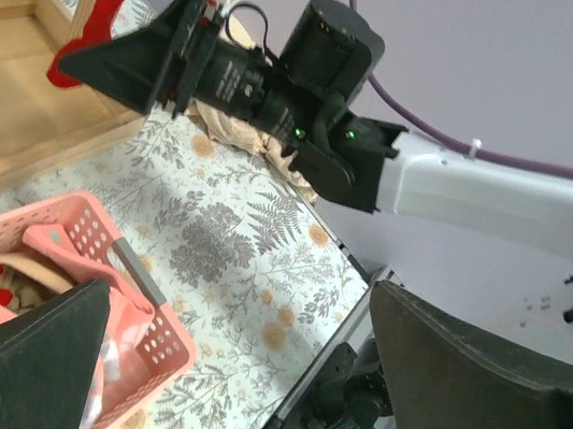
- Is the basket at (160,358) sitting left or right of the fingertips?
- left
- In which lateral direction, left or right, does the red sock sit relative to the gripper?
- left
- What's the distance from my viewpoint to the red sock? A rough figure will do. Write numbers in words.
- thirty-six centimetres
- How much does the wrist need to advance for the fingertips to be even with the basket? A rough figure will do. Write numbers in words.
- twelve centimetres
